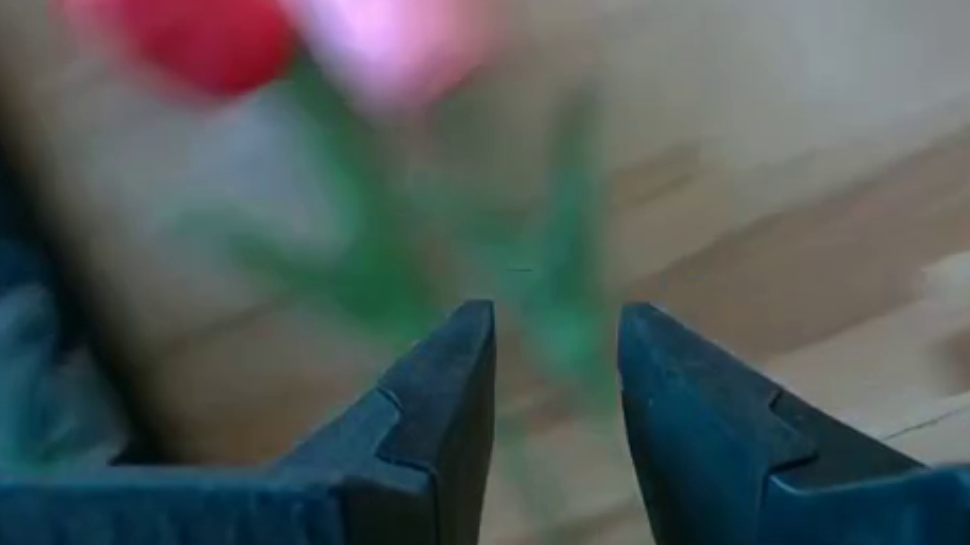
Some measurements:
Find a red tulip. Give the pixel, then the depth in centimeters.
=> 181,3, 15 cm
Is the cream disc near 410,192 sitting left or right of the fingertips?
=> Not in the image.
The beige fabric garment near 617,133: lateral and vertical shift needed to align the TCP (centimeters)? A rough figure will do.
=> No beige fabric garment in view.
